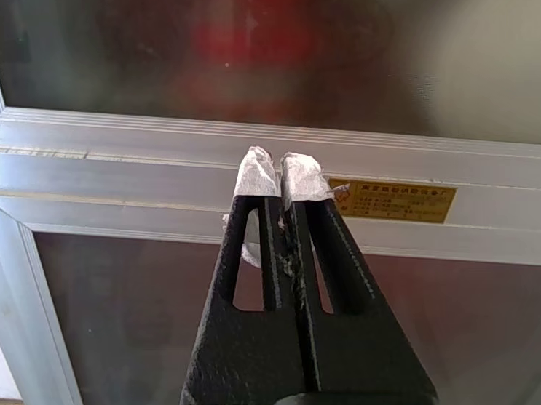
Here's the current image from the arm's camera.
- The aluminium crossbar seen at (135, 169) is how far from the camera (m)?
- Approx. 0.332 m.
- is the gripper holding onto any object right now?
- no, nothing visible
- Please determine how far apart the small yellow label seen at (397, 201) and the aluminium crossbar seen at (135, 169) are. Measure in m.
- Approx. 0.192 m.
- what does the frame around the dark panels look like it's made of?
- it looks like silvery metal, probably aluminium.
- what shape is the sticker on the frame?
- a rectangle
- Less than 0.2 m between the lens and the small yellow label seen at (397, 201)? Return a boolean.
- False
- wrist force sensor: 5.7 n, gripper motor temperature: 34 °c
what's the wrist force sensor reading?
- the wrist force sensor reads 5.7 n.
